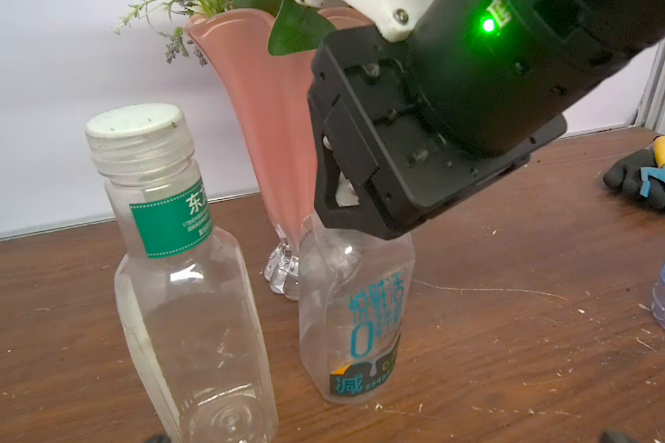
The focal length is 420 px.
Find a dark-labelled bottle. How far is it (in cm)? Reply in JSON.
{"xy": [359, 318], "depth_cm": 26.7}
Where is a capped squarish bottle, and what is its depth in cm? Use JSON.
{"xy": [199, 318], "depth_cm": 21.1}
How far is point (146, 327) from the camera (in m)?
0.204
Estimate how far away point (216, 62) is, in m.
0.288
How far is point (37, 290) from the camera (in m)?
0.404
